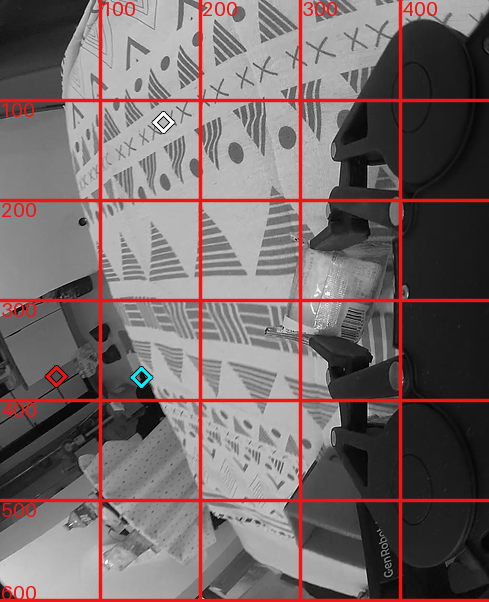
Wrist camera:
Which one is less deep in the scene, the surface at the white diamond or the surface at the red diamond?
the surface at the white diamond
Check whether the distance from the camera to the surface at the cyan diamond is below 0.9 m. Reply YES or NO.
NO
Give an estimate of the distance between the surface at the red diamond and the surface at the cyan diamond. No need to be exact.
1.68 m
